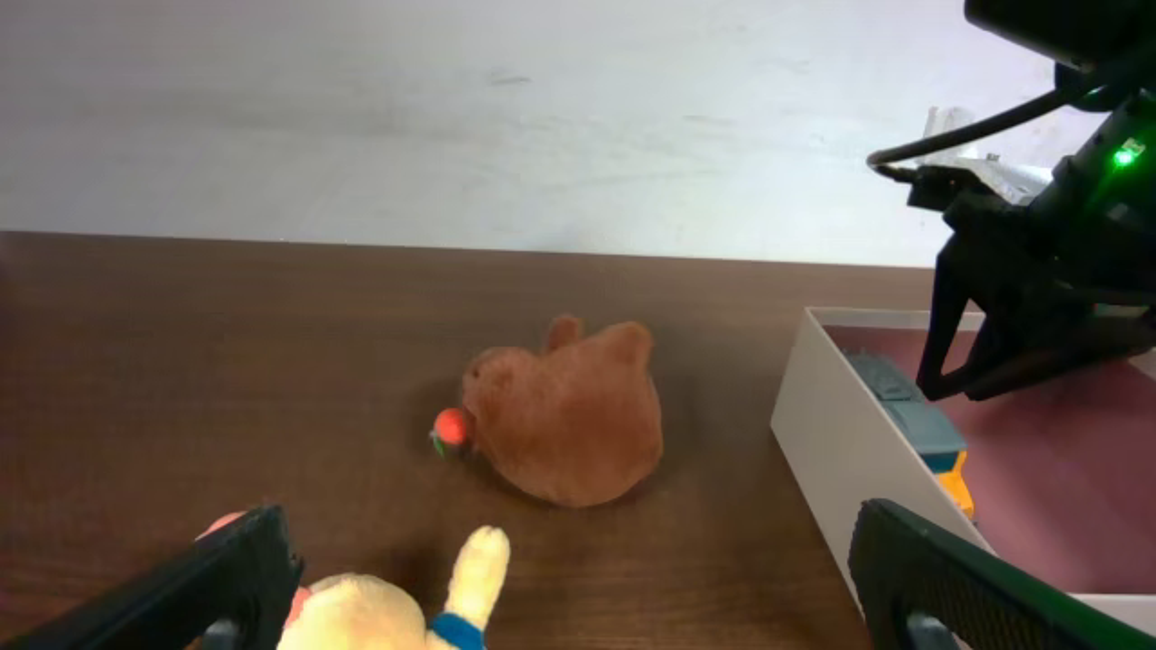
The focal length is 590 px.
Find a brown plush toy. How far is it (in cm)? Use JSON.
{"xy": [560, 421], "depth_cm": 29.7}
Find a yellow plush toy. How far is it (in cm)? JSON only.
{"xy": [358, 612], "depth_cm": 19.8}
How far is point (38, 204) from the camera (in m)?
0.578
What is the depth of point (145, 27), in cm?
50.5
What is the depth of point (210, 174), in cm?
57.1
